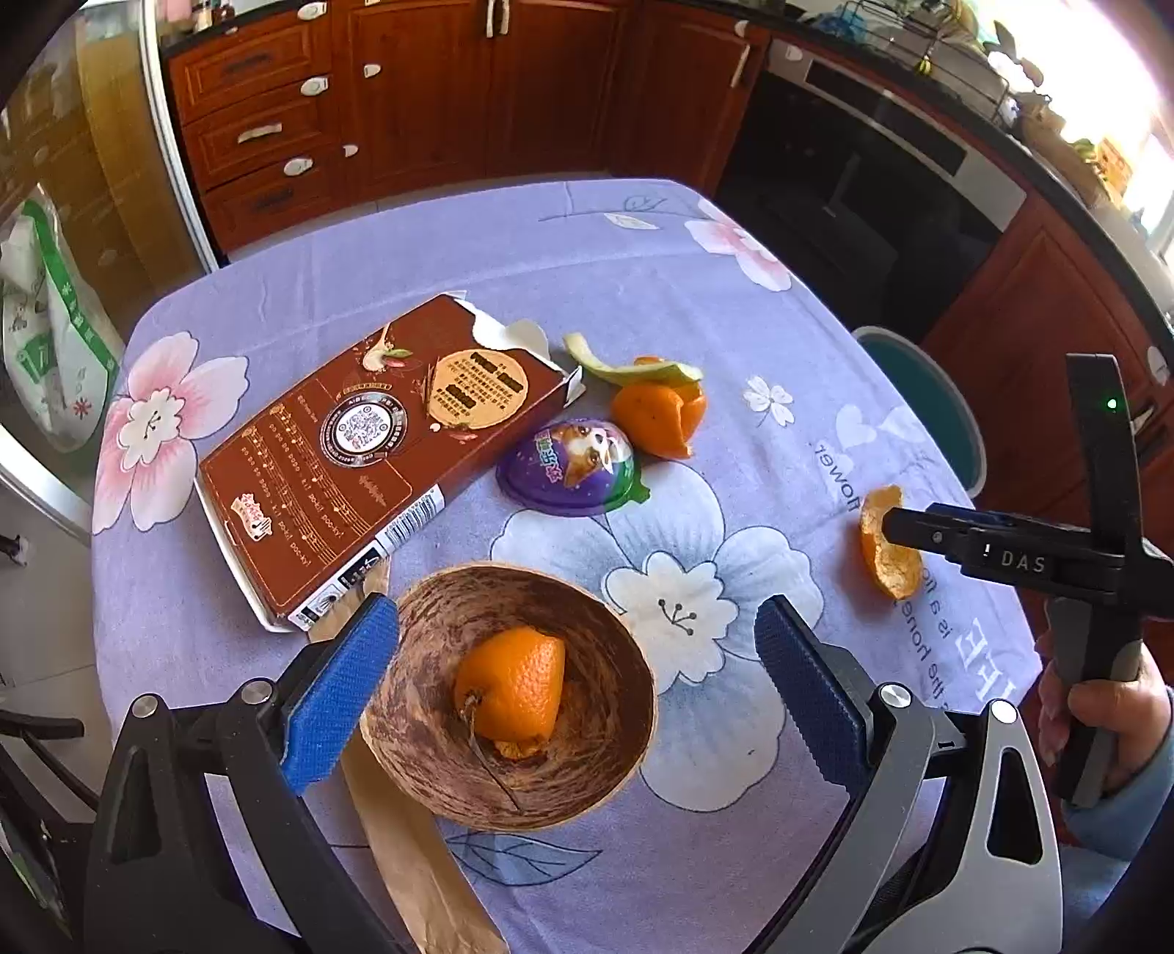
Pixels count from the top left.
What 3D move in camera directions (left/right, up/down, forward/back) takes the purple snack pack @ (572,468) to the position of the pale banana peel @ (658,372)? [mm] -> 42 mm right, then 48 mm up, then 13 mm forward.
Is the purple snack pack too broad to fit between fingers with a 60 mm opening? Write 1 for yes and 0 for no. -> 0
